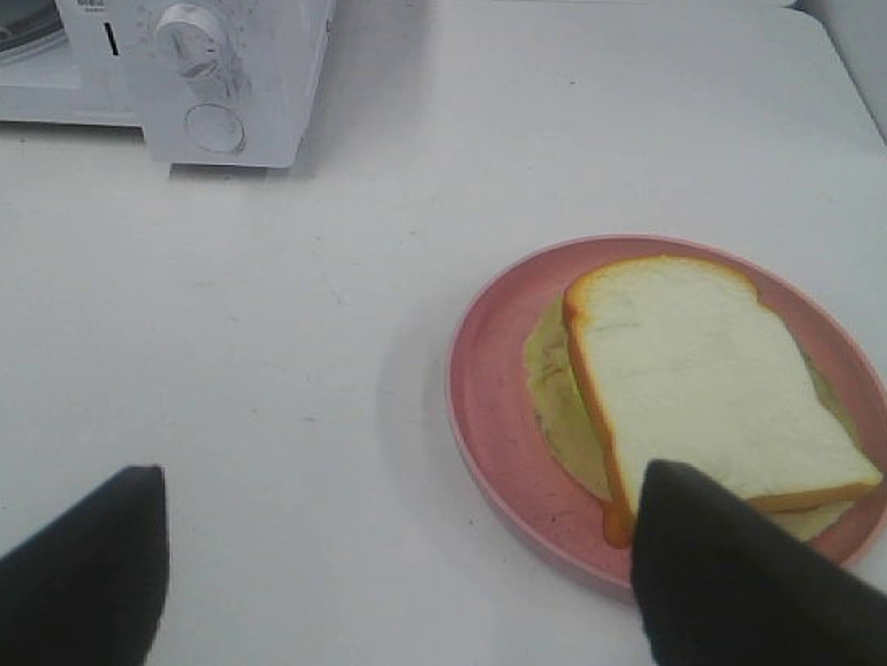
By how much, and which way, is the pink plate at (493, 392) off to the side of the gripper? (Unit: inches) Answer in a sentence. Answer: Relative to the jaws, the side-to-side position of the pink plate at (493, 392) is 2.1 inches right.
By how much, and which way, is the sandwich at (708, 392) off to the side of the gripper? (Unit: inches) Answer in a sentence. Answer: Relative to the jaws, the side-to-side position of the sandwich at (708, 392) is 5.6 inches right.
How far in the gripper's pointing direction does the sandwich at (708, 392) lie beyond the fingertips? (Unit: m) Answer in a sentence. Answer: Measured along the approach axis, the fingertips are short of the sandwich at (708, 392) by 0.224 meters.
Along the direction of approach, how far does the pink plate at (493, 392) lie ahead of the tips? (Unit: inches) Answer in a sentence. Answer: The approach-axis offset between the TCP and the pink plate at (493, 392) is 10.8 inches.
